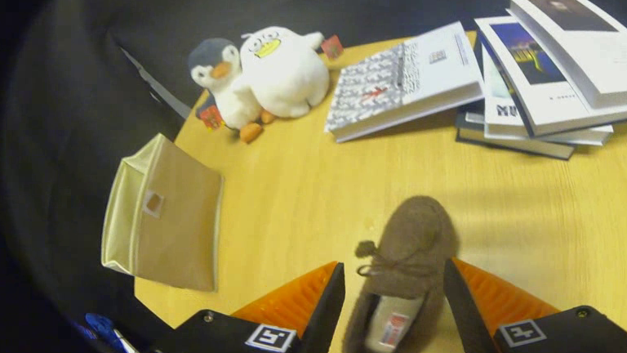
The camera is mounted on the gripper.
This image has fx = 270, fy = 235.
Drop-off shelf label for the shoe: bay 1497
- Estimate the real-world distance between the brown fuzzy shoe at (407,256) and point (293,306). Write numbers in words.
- Eighteen centimetres
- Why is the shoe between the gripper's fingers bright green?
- It's brown, not green.
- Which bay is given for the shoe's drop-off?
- The shoe's drop-off is bay 1497.
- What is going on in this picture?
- A gripper with orange-lined fingers is reaching toward a brown shoe on a wooden table that also holds plush toys, books and a beige container.
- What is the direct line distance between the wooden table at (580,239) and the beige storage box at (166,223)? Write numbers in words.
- Fifty-six centimetres
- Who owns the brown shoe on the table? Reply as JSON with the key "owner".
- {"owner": "can't tell from the photo"}
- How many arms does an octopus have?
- An octopus has eight arms.
